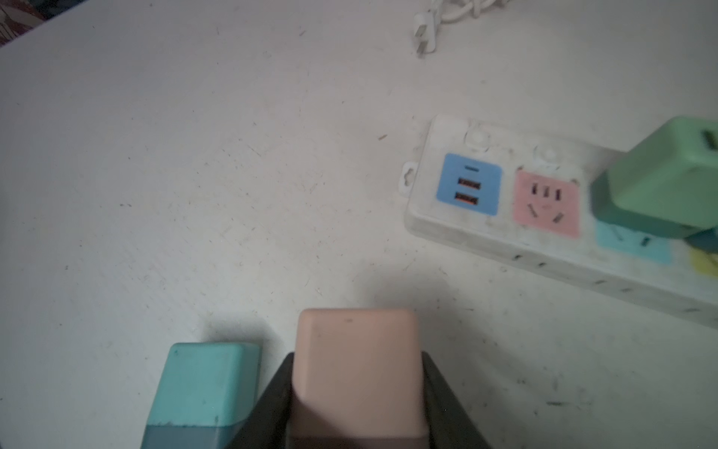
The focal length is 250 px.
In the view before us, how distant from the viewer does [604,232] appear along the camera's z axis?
0.440ft

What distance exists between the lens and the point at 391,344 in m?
0.078

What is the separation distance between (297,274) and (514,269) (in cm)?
13.8

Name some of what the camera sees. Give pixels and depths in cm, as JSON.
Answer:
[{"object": "pink plug", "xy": [357, 373], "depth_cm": 7.5}, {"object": "blue USB panel", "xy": [468, 182], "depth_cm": 15.1}]

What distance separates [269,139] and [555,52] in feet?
0.898

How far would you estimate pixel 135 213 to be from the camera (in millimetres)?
189

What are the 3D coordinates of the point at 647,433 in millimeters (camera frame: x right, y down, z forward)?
(142, 98, 123)

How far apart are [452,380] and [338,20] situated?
1.059 feet

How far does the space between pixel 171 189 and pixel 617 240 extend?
290 millimetres

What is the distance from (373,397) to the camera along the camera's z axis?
0.073 meters

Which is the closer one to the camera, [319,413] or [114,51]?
[319,413]

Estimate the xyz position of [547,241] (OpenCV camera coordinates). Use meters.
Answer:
(0.101, 0.011, 0.134)

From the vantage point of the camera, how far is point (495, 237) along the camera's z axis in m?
0.137

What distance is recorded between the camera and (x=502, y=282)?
155 millimetres

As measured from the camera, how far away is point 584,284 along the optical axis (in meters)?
0.145

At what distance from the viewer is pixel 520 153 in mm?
156

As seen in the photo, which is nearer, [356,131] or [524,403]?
[524,403]

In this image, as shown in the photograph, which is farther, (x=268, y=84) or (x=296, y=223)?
(x=268, y=84)
